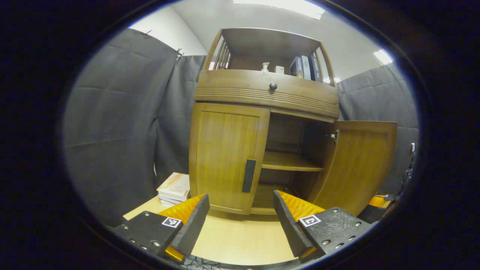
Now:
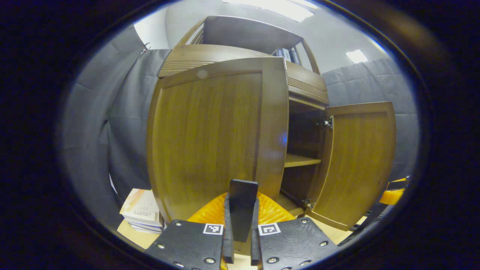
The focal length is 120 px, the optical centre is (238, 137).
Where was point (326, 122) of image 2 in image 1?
[332, 135]
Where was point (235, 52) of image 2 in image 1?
[249, 77]
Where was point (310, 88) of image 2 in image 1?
[319, 103]
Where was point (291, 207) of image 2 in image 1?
hidden
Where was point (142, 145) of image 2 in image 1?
[186, 139]
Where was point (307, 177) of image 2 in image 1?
[312, 181]
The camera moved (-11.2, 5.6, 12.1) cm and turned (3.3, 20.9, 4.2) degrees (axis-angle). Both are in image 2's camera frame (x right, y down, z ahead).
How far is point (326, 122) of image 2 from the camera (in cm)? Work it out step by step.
Match in image 1: (332, 135)
Lens distortion: too large to triangulate
Estimated depth ≈ 35.6 cm
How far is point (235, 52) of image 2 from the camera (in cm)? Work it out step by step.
Match in image 1: (249, 77)
Lens distortion: too large to triangulate
Estimated depth ≈ 26.8 cm
